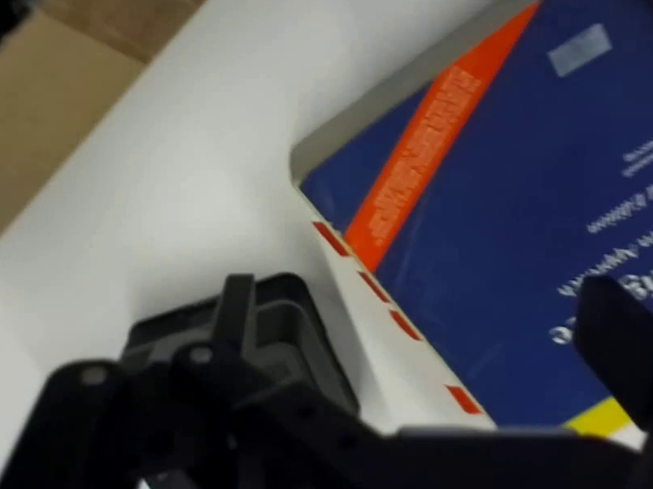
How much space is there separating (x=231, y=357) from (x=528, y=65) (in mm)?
239

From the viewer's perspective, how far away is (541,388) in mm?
366

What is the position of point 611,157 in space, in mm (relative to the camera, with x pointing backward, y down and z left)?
(-310, -45, -145)

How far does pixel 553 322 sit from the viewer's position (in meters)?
0.348

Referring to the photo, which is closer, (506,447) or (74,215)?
(506,447)

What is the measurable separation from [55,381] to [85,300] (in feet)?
0.992

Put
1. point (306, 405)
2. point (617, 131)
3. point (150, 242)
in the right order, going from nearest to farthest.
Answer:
point (306, 405) → point (617, 131) → point (150, 242)

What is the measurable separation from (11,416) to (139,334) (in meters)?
0.134

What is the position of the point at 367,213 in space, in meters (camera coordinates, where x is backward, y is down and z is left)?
(-0.323, -0.017, -0.022)

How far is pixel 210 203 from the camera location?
14.11 inches

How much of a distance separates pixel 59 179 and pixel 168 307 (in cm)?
10.6

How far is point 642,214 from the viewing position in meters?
0.322

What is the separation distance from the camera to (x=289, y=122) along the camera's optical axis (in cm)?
33.8

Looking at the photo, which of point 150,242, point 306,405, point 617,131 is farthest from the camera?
point 150,242

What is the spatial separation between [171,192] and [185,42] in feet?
0.288

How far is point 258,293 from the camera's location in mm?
368

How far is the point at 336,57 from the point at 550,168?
127 mm

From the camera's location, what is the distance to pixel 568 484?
8.8cm

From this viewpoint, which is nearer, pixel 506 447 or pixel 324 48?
pixel 506 447

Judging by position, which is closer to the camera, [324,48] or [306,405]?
[306,405]

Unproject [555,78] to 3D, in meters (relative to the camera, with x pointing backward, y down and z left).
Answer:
(-0.295, -0.082, -0.111)

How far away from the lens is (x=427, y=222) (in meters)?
0.325

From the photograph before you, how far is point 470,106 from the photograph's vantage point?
0.989ft
